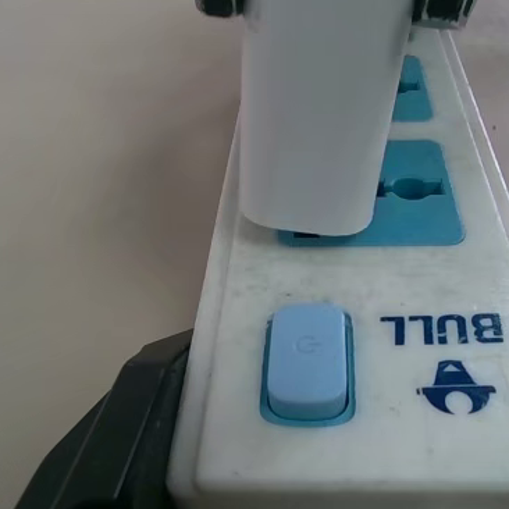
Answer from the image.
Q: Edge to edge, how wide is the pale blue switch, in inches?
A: Approximately 0.4 inches
